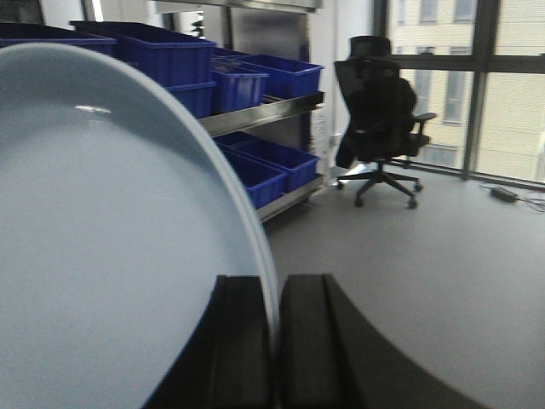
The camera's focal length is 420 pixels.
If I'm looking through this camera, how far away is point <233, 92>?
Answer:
The camera is 184.3 cm from point <233, 92>.
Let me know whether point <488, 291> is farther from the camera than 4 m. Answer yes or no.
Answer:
No.
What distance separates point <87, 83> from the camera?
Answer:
Point <87, 83> sits about 16.1 cm away.
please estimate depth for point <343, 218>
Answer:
That's 266.9 cm.
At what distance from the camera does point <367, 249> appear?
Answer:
Roughly 229.0 cm from the viewpoint.
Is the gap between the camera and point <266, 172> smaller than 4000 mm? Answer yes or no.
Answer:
Yes.
